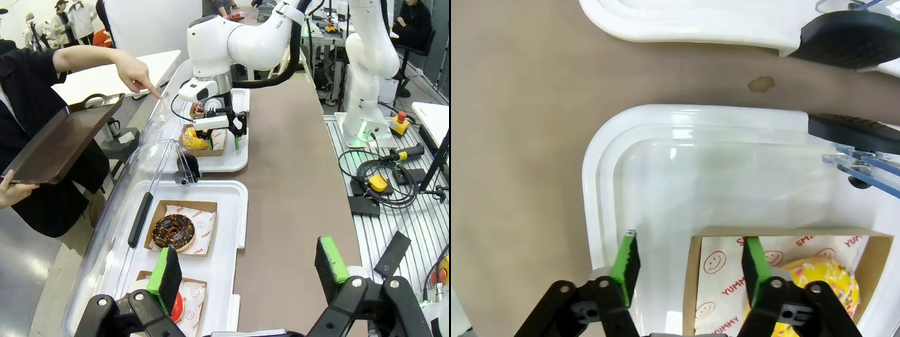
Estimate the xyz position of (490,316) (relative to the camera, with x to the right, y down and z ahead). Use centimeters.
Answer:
(-24.0, 18.9, 23.9)

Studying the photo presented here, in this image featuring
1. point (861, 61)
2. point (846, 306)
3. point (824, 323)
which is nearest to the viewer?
point (824, 323)

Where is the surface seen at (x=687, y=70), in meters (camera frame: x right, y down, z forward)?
(0.007, -0.060, 0.155)

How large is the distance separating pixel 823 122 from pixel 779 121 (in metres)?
0.024

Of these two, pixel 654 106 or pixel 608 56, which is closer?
pixel 654 106

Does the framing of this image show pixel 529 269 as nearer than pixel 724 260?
No

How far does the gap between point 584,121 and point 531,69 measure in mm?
60

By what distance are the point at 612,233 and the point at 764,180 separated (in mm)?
100

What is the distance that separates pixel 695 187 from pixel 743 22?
100mm

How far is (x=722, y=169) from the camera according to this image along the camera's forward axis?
155 mm

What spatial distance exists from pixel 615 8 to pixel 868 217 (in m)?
0.222

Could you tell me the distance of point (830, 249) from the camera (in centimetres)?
16.4

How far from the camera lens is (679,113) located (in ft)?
0.441

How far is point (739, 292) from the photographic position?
0.179 meters

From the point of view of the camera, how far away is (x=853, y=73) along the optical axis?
0.471 ft

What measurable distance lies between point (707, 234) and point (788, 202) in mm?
57

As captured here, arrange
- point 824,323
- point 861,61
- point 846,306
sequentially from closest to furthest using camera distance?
point 824,323
point 861,61
point 846,306

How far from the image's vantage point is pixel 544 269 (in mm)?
203

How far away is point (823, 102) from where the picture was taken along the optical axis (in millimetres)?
151

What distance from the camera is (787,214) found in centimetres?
16.1

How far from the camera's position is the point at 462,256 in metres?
0.218

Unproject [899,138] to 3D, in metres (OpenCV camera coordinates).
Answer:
(0.096, -0.013, 0.083)

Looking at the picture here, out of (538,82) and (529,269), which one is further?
(529,269)
